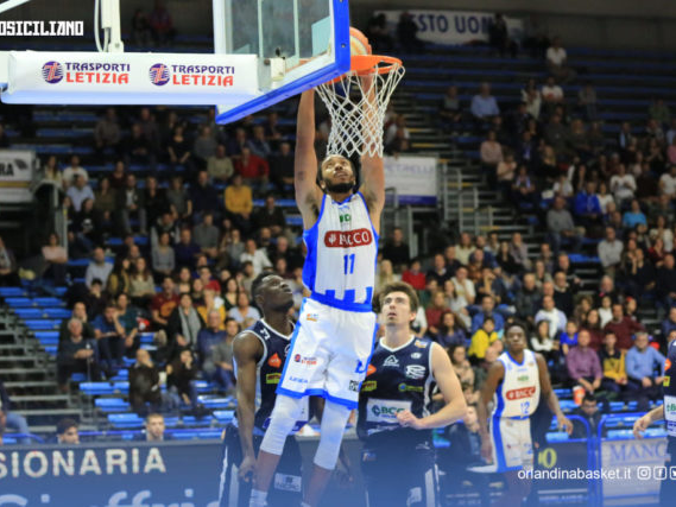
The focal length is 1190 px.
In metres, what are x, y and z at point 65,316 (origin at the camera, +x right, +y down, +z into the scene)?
(-3.69, 0.85, 16.25)

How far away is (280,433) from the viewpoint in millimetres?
7609

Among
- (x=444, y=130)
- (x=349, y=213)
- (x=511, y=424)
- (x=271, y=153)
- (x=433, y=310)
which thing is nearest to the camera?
(x=349, y=213)

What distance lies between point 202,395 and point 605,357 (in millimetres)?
6005

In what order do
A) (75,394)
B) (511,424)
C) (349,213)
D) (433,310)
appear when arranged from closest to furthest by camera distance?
(349,213)
(511,424)
(75,394)
(433,310)

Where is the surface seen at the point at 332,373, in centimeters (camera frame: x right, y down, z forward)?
(-4, 77, 771)

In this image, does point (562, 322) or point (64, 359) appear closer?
point (64, 359)

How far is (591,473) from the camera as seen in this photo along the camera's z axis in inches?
459

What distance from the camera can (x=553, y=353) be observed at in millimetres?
15999

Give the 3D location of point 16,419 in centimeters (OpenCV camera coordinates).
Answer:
(-304, 157, 1135)

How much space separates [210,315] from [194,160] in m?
5.62

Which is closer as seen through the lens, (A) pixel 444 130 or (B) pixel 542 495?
(B) pixel 542 495

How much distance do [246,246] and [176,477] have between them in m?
6.89

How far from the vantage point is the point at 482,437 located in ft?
34.8

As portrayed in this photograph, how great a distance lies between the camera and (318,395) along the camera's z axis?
7765 mm

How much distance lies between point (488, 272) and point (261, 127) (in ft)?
16.8

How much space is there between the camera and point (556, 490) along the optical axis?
11644 mm

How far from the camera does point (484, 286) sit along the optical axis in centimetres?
1759

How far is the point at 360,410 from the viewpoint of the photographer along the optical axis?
8444 millimetres

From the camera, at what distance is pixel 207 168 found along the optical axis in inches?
776

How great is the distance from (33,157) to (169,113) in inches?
112

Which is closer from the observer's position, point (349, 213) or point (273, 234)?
point (349, 213)

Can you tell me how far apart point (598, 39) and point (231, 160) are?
12.7 m
